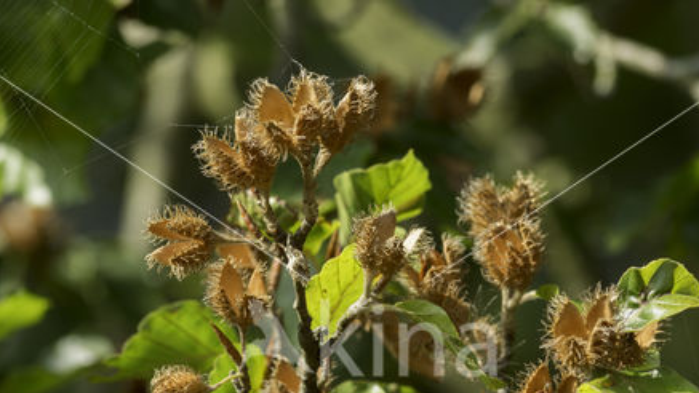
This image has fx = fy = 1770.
is the cluster of beech husks at (235,261) further away than 120 cm from cam
Write 1 for yes and 0 for no.

0

Range to the woody stem at (506,355) in centimeters?

52.7 cm.

Report the depth value at the spiky seed capsule at (595,334). Give it in centimeters.

48.2 cm.

What's the camera's distance to the point at (483,230) in centimeters?

52.4 cm.

How far does the camera sit from the point at (506,270) in centimeters?

51.5 cm.

